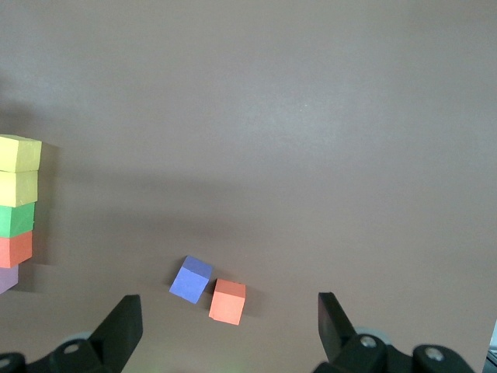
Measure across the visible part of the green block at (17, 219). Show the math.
Actual size ≈ 5.5 cm
Opposite edges: (17, 207), (17, 235)
Size in the image = 235 - 207 = 28 px
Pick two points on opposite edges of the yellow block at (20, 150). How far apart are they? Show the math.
Actual size ≈ 6.3 cm
Opposite edges: (20, 137), (20, 172)
Size in the image = 172 - 137 = 35 px
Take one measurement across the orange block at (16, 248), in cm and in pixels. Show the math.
Actual size ≈ 5.8 cm
Opposite edges: (16, 236), (16, 265)
Size in the image = 265 - 236 = 29 px
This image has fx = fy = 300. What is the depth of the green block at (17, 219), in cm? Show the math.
Distance from the camera = focal length · actual size / size in the image = 300 · 5.5 / 28 = 58.9 cm
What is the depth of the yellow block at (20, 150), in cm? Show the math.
Distance from the camera = focal length · actual size / size in the image = 300 · 6.3 / 35 = 54.0 cm
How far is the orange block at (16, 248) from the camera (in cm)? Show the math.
Distance from the camera = focal length · actual size / size in the image = 300 · 5.8 / 29 = 60.0 cm
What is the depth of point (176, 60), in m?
0.570
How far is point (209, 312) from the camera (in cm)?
59.0
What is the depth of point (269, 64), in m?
0.575
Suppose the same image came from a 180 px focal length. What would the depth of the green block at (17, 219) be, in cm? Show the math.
Distance from the camera = focal length · actual size / size in the image = 180 · 5.5 / 28 = 35.4 cm
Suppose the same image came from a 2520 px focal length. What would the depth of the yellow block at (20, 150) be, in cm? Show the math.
Distance from the camera = focal length · actual size / size in the image = 2520 · 6.3 / 35 = 453.6 cm
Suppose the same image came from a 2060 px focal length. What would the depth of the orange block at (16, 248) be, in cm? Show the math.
Distance from the camera = focal length · actual size / size in the image = 2060 · 5.8 / 29 = 412.0 cm
